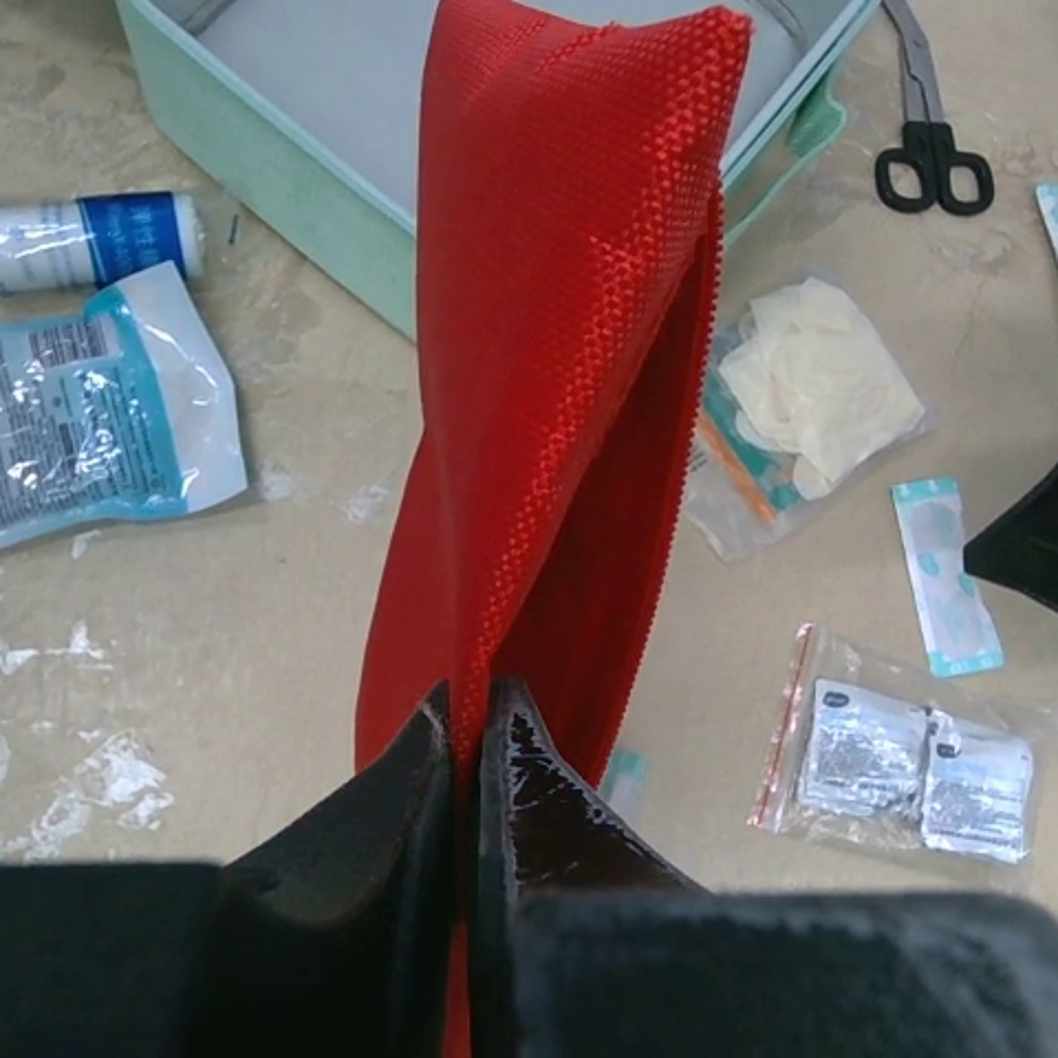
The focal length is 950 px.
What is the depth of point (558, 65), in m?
0.10
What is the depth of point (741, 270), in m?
0.43
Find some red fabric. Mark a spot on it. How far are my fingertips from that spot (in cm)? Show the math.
Where the fingertips would meet: pixel (484, 698), depth: about 14.8 cm
Red fabric: pixel (576, 111), depth: about 9.8 cm
Forward = object depth - fingertip depth = 9.8 - 14.8 = -5.0 cm
Right of the fingertips: about 1.2 cm
Down from the fingertips: about -6.9 cm
Straight-line distance = sqrt(forward^2 + right^2 + down^2) = sqrt((-5.0)^2 + 1.2^2 + (-6.9)^2) = 8.6 cm
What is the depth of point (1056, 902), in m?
0.41
